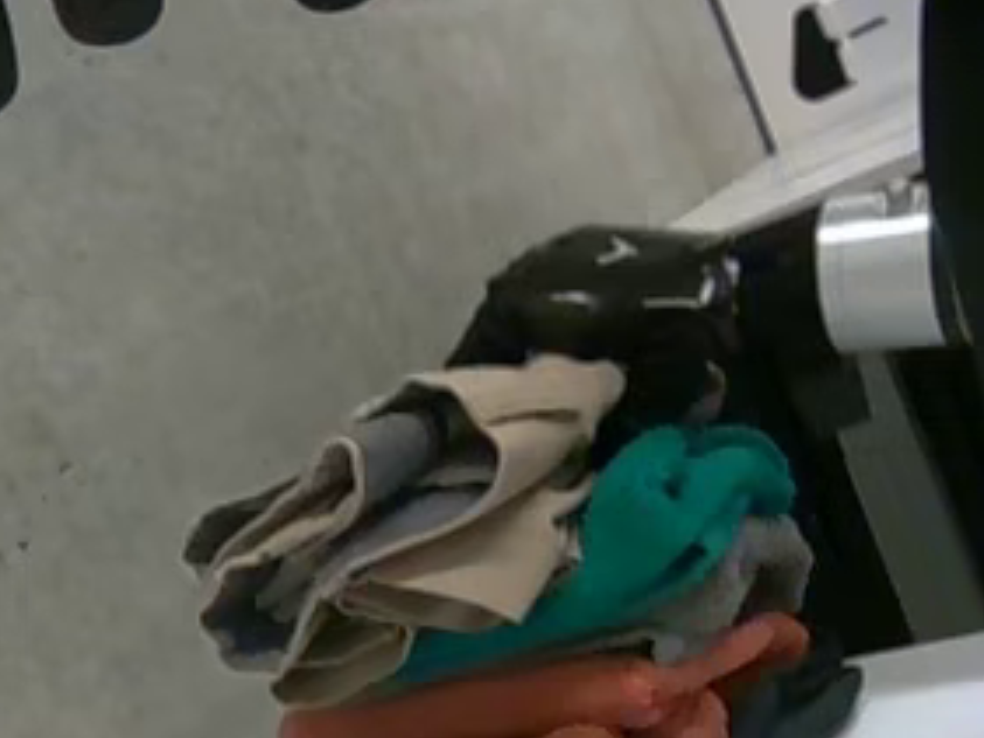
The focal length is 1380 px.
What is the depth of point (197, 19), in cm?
124.0
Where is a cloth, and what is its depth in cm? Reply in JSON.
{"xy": [667, 505], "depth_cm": 54.4}
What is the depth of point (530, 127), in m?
1.765
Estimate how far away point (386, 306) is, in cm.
137.5
